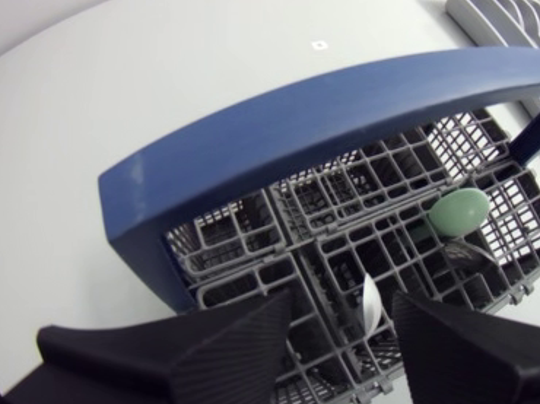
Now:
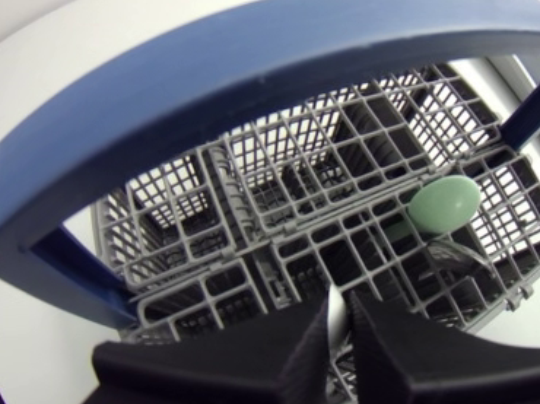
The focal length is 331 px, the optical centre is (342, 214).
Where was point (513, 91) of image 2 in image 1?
[525, 108]
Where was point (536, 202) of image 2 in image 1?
[538, 211]
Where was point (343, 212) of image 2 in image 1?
[375, 216]
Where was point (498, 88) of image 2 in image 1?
[511, 106]
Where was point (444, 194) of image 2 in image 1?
[459, 203]
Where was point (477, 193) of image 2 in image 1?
[487, 202]
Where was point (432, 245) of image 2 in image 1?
[449, 246]
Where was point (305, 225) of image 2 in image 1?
[344, 226]
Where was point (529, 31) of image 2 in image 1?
[537, 83]
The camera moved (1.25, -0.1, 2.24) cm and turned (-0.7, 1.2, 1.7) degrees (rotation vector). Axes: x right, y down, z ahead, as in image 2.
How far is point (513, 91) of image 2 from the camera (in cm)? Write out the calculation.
Same point in image 1: (525, 108)
Lens distortion: too large to triangulate
Estimated depth ≈ 39.8 cm
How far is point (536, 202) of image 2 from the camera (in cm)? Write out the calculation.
Same point in image 1: (538, 211)
Lens distortion: too large to triangulate
Estimated depth ≈ 17.0 cm
